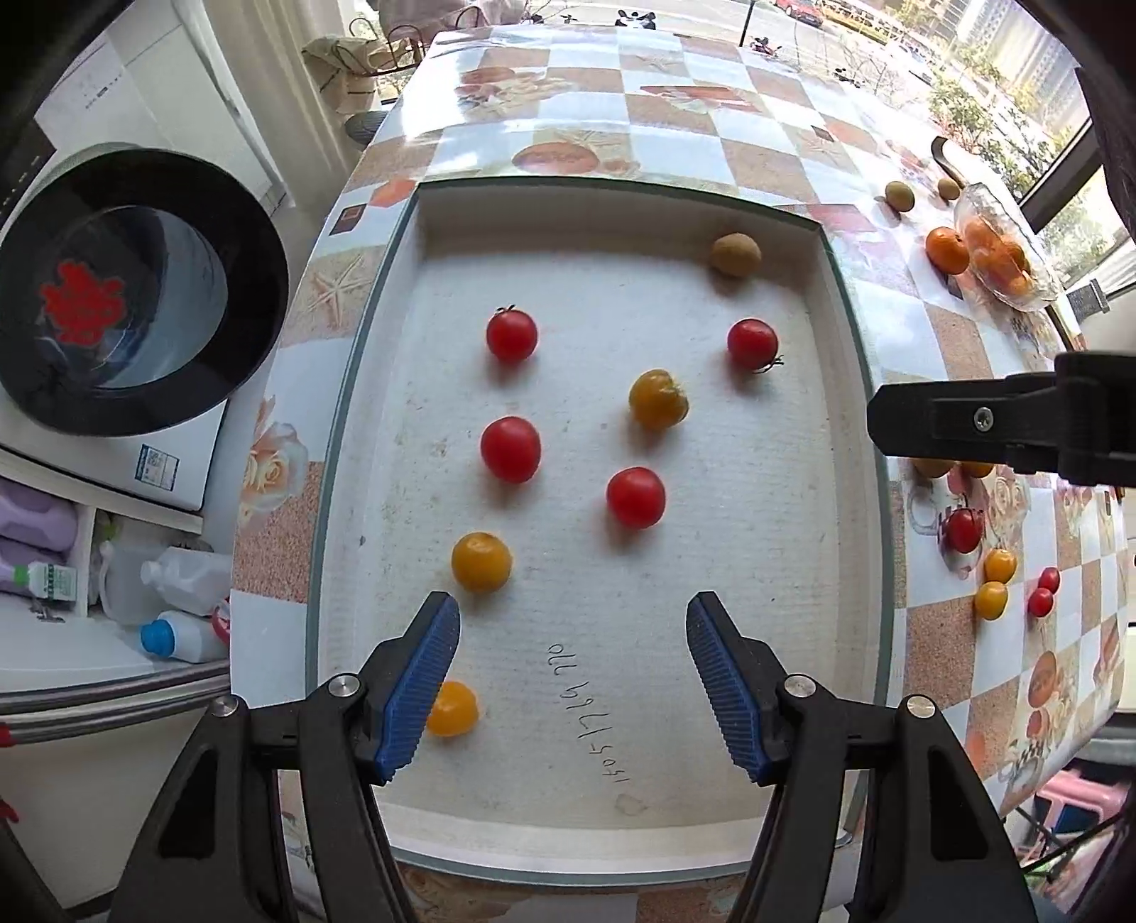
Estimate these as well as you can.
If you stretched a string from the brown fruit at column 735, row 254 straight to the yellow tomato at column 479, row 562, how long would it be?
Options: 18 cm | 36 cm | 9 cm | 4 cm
18 cm
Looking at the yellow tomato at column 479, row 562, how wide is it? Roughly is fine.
2 cm
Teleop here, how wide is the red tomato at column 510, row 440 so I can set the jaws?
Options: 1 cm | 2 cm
2 cm
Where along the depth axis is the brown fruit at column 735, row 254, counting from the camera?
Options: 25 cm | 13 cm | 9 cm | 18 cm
18 cm
